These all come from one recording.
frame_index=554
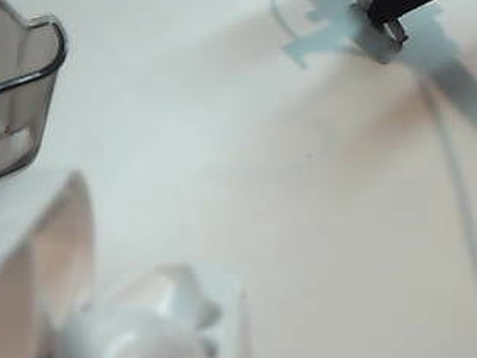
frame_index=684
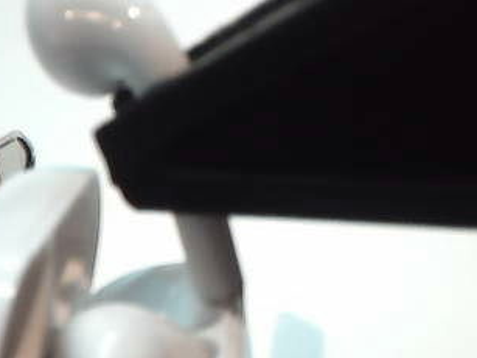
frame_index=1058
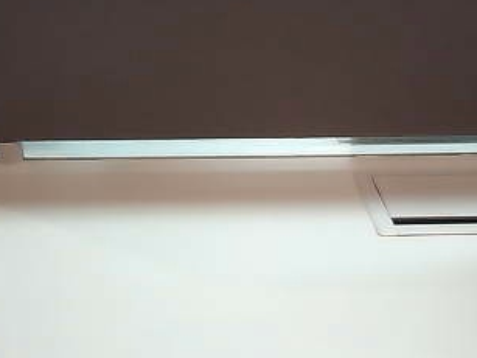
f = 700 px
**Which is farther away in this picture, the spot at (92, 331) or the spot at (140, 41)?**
spot at (140, 41)

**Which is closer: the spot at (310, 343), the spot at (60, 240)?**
spot at (310, 343)

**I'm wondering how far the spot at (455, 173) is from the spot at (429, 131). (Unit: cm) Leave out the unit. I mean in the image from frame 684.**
0.5

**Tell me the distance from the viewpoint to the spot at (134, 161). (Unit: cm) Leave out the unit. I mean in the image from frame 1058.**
63.7

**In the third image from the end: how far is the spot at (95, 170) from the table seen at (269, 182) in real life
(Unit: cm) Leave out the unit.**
7.6

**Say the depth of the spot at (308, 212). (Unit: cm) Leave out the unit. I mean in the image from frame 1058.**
53.9

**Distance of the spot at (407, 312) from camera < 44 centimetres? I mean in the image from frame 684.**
Yep.

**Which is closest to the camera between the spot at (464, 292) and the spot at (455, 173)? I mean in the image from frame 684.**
spot at (455, 173)

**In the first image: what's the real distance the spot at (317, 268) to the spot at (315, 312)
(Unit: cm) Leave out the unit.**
2.1

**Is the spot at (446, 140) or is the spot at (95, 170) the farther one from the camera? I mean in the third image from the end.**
spot at (446, 140)

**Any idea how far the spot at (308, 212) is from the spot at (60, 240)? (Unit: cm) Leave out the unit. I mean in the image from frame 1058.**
18.5

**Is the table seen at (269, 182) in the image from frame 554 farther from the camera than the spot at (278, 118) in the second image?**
Yep.

